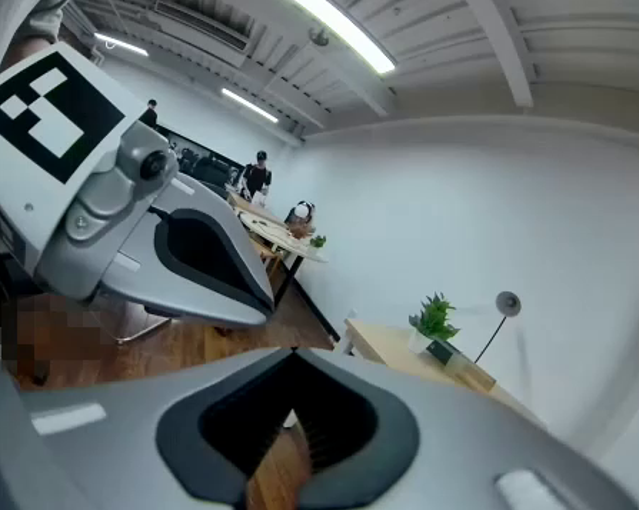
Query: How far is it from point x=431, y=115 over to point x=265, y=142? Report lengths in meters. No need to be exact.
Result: 3.8
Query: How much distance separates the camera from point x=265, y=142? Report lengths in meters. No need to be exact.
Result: 4.6
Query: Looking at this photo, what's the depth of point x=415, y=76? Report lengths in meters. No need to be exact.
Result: 1.8
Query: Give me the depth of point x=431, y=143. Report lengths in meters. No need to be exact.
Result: 1.9
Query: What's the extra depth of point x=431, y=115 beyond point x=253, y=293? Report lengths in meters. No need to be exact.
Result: 1.7
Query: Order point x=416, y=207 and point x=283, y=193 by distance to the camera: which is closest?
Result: point x=416, y=207
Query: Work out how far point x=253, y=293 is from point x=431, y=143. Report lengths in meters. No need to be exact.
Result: 2.4
